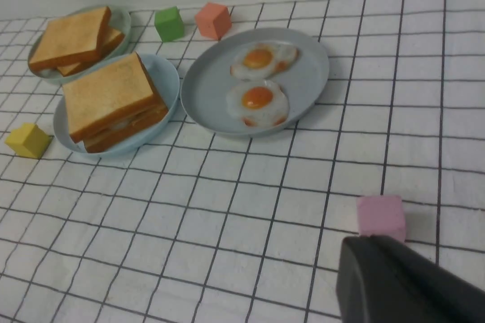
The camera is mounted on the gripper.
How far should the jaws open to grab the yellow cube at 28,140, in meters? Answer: 0.048 meters
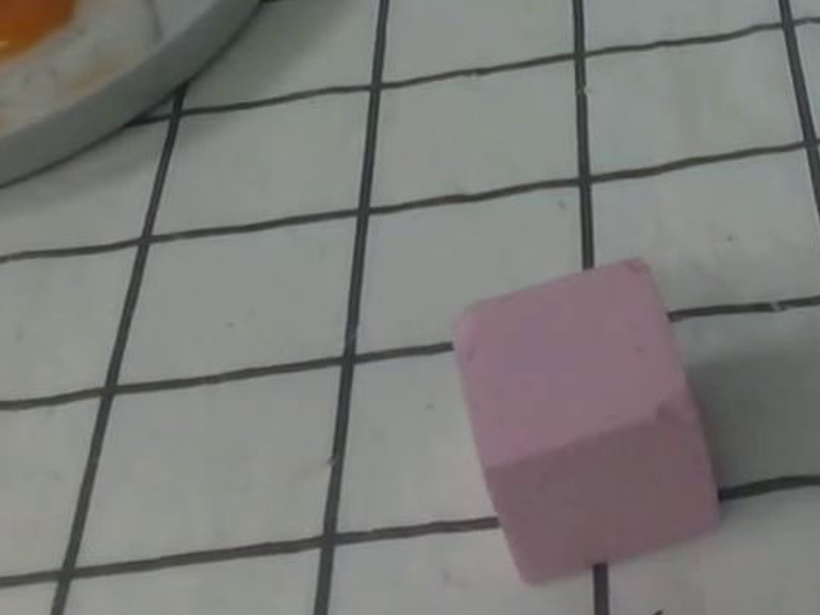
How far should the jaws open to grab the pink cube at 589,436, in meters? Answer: 0.034 meters
